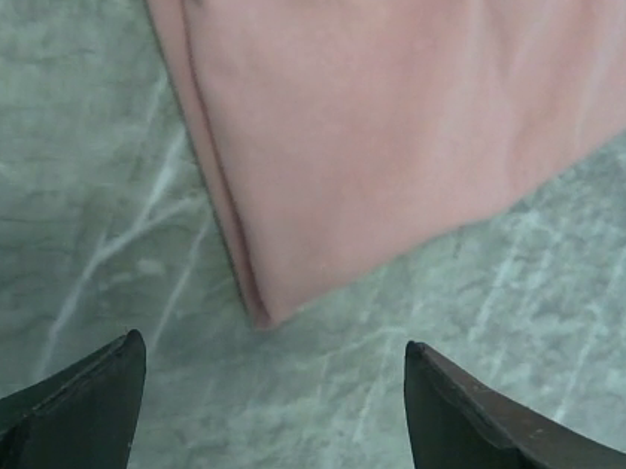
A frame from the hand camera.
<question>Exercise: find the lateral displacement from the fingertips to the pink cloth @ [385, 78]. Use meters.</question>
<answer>right 0.036 m</answer>
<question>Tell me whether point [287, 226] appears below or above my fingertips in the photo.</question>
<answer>above</answer>
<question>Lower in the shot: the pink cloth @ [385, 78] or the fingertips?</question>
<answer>the fingertips</answer>
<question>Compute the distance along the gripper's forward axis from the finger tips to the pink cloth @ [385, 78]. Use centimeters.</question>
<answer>10.6 cm</answer>
